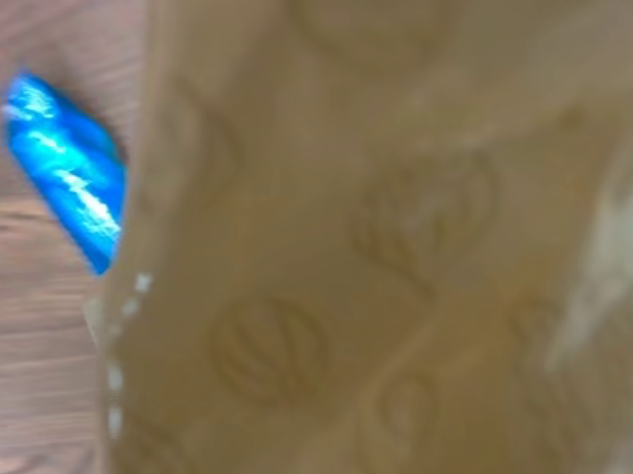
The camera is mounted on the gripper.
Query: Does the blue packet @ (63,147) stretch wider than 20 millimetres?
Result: Yes
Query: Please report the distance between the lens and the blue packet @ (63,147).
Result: 222 millimetres
